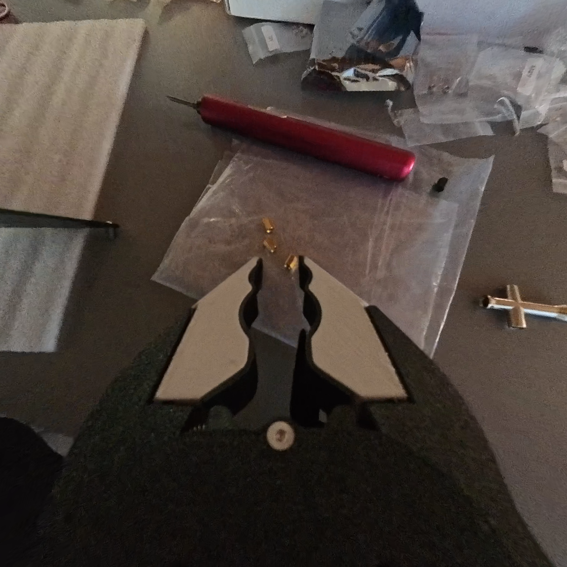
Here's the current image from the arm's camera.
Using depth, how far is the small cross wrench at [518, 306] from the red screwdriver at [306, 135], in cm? 17.1 cm
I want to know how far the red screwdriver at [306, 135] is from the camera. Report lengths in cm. 16.8 cm
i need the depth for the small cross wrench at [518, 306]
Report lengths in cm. 13.8 cm
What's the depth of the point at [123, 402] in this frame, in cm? 6.2 cm
